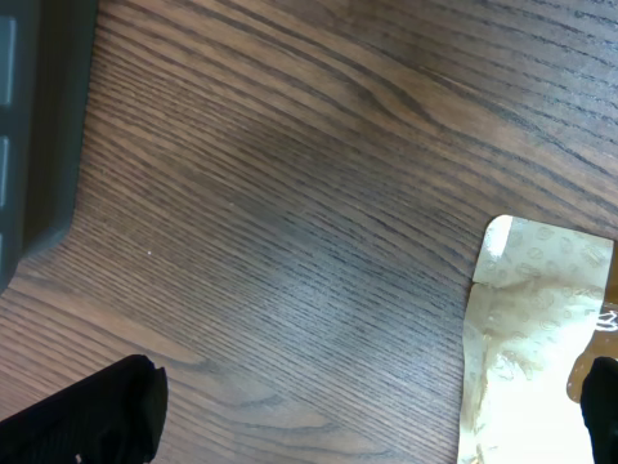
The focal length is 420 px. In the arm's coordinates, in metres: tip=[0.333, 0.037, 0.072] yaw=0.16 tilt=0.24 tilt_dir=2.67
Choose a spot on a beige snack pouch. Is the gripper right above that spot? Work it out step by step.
Beige snack pouch: pixel (580, 298)
Going straight down, the gripper lands at: (396, 254)
Gap right in the picture ≈ 0.071 m
Gap up in the picture ≈ -0.009 m
Picture right, in the arm's axes = (cos(yaw), sin(yaw)) = (cos(0.16), sin(0.16)) = (0.987, 0.159)
Picture up, in the arm's axes = (-sin(yaw), cos(yaw)) = (-0.159, 0.987)
Move = gap right * picture right + gap up * picture up = 0.071 * (0.987, 0.159) + (-0.009) * (-0.159, 0.987) = (0.072, 0.002) m
New position = tip + move = (0.333, 0.037) + (0.072, 0.002) = (0.405, 0.039) m
Length of the move = sqrt(0.072^2 + 0.002^2) = 0.072 m
Lined up (within 0.02 m)? 0.072 >= 0.02, so no
